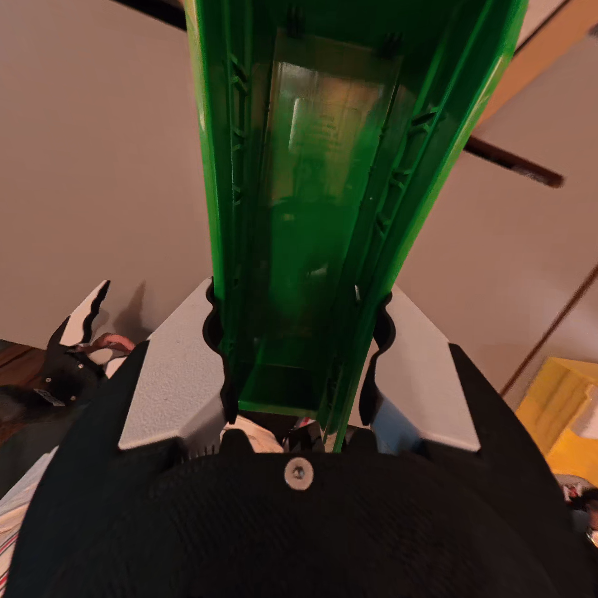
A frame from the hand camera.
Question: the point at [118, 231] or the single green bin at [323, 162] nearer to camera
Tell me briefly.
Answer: The single green bin at [323, 162] is closer.

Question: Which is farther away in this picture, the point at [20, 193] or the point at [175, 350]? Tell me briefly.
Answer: Farther: the point at [20, 193]

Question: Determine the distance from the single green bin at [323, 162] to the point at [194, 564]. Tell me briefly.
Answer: Straight line: 0.184 meters.

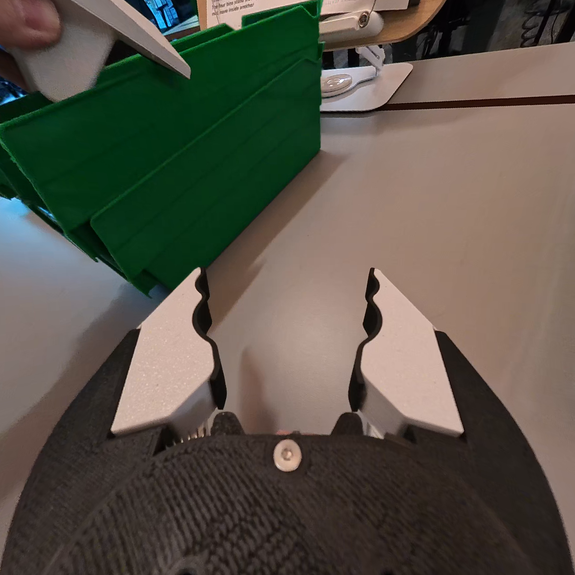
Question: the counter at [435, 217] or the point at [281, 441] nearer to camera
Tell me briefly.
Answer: The point at [281, 441] is closer.

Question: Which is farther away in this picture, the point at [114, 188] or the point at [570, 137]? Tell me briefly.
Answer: Farther: the point at [570, 137]

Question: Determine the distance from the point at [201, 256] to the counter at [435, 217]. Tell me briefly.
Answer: Straight line: 0.220 meters.

